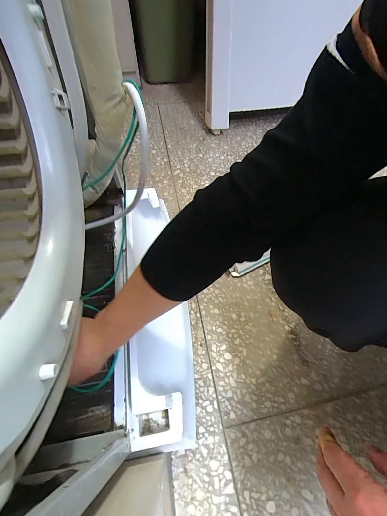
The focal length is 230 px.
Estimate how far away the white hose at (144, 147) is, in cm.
37.2
